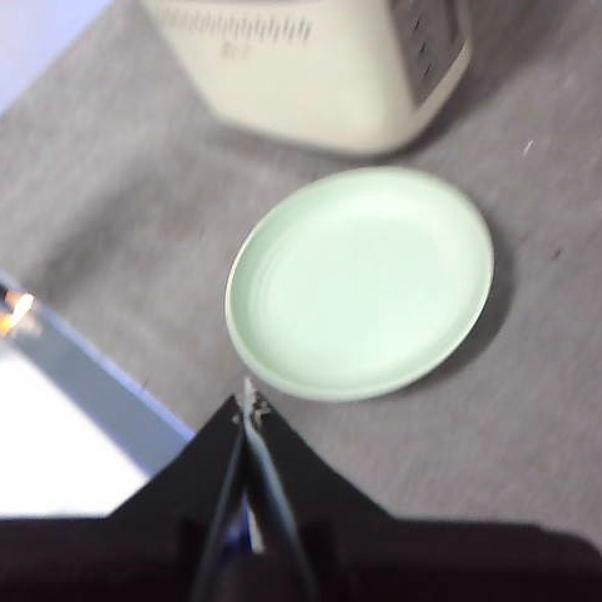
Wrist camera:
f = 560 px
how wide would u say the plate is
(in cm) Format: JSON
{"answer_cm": 20.0}
